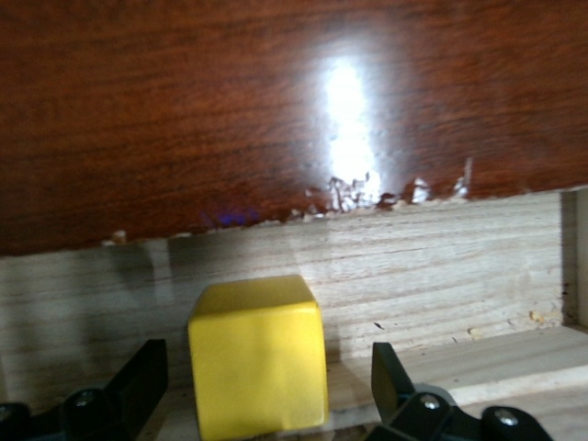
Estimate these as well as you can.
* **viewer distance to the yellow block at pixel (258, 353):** 13.2 cm
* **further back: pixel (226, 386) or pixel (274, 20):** pixel (226, 386)
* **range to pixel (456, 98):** 9.4 cm
